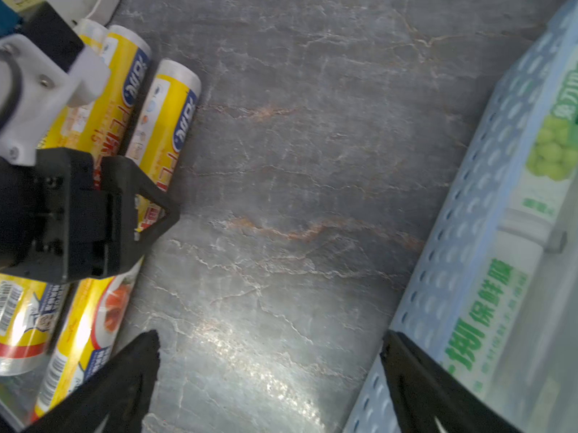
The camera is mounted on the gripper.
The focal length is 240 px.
Prompt: ok so the spot at (119, 224) and the spot at (315, 234), which one is further away from the camera in this shot
A) the spot at (315, 234) B) the spot at (119, 224)
Response: A) the spot at (315, 234)

Prompt: What's the range from the camera to the spot at (92, 34)?
A) 42.9 centimeters B) 21.0 centimeters
Response: B) 21.0 centimeters

Prompt: Please report the distance between the lens and the spot at (550, 14).
A) 32.5 centimeters B) 21.4 centimeters
Response: B) 21.4 centimeters

Prompt: depth from camera for the spot at (257, 170)
A) 35.5 centimeters B) 21.9 centimeters
Response: B) 21.9 centimeters

Prompt: Quick sanity check: the spot at (297, 189) more than 10 centimeters out from the camera?
A) No B) Yes
Response: B) Yes

Prompt: camera to the spot at (283, 110) distance pls
A) 11.5 centimeters B) 22.5 centimeters
Response: B) 22.5 centimeters

Prompt: I'm wondering how far the spot at (550, 14) is from the spot at (92, 34).
A) 21.5 centimeters B) 39.7 centimeters
Response: B) 39.7 centimeters

